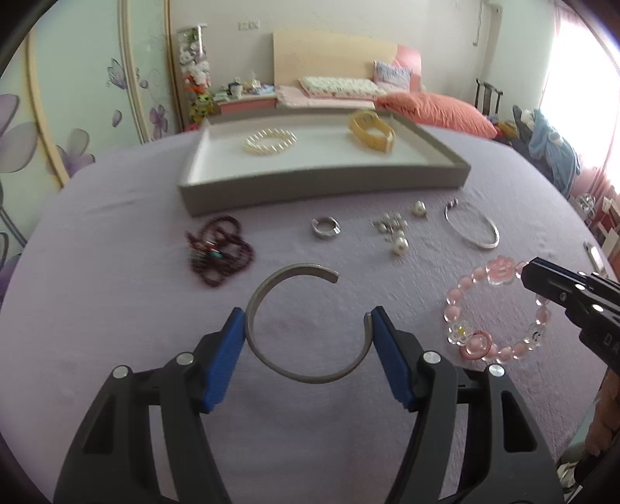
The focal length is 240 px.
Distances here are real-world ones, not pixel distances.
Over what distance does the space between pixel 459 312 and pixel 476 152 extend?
41.9 centimetres

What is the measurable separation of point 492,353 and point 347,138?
0.32 metres

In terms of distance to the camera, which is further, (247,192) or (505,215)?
(505,215)

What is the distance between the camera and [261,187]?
19.7 centimetres

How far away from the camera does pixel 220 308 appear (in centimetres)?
14.7

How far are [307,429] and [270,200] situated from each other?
18.2cm

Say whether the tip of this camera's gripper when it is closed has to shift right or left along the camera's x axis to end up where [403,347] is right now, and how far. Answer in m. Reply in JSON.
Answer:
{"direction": "right", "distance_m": 0.037}

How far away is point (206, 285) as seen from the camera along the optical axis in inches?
6.20

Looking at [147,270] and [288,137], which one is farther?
[288,137]

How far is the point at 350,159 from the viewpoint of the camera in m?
0.28

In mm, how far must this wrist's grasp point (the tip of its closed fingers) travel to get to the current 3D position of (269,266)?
55

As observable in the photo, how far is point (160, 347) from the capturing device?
124mm

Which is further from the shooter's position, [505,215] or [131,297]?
[505,215]

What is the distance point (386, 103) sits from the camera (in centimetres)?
130.5

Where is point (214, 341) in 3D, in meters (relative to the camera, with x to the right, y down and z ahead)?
(-0.038, 0.036, 0.087)

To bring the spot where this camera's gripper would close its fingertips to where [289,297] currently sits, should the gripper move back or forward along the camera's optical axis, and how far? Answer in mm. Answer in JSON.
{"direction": "forward", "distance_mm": 25}

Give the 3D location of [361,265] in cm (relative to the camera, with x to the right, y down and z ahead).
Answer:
(3.9, 0.9, 17.5)

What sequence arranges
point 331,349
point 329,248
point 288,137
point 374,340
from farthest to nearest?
point 288,137 > point 329,248 > point 331,349 > point 374,340

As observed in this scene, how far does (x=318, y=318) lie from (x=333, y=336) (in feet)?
0.05

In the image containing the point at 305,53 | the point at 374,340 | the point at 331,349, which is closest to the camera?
the point at 374,340

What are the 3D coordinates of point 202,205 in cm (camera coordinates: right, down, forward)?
(-9.5, -4.2, 19.4)

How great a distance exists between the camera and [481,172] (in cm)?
31.2

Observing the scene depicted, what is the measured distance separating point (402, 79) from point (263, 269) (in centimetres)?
244.6

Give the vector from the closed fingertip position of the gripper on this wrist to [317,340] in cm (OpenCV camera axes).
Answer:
(0.6, 1.8, 0.7)

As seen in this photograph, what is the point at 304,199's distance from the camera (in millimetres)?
222

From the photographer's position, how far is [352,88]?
1501 millimetres

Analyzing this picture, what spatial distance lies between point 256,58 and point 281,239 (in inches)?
85.43
